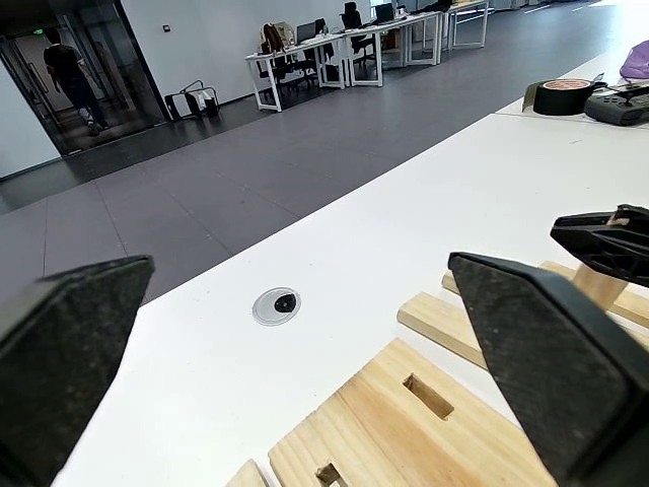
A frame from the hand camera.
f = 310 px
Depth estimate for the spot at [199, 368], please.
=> 33.0 centimetres
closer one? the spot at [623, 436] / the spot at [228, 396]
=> the spot at [623, 436]
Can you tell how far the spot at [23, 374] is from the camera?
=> 4.9 centimetres
